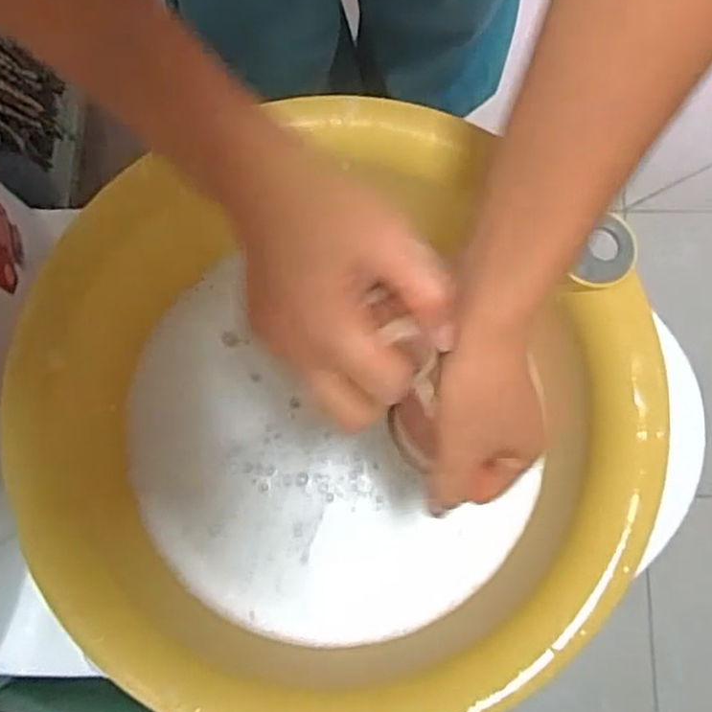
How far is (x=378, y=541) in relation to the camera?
479 mm

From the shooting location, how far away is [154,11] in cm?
28.6

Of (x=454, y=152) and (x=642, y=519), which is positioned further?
(x=454, y=152)

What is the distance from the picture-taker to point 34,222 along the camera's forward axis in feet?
2.00

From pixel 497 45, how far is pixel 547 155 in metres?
0.51

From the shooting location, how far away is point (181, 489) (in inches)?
19.39

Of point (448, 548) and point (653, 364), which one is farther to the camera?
point (448, 548)

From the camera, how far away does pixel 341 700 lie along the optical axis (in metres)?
0.38

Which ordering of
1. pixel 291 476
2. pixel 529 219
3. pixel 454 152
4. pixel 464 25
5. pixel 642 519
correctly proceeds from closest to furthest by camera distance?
pixel 529 219, pixel 642 519, pixel 454 152, pixel 291 476, pixel 464 25

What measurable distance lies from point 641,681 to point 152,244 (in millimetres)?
811

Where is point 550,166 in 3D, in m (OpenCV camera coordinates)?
(0.075, -0.073, 0.279)

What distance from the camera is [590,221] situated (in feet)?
0.94

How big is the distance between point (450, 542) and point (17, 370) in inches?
11.22

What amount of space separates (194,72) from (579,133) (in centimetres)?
15.2

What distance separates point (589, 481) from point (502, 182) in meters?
0.20

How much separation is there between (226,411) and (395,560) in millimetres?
154

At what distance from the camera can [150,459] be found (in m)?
0.50

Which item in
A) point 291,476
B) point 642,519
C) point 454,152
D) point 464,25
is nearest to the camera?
point 642,519

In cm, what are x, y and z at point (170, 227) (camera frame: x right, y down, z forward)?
(-11.3, -7.8, 44.5)

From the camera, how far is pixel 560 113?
27.5 cm

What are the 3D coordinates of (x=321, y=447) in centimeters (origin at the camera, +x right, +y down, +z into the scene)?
(-2.4, 6.2, 49.3)

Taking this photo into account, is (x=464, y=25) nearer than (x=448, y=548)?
No

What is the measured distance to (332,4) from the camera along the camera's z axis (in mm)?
644
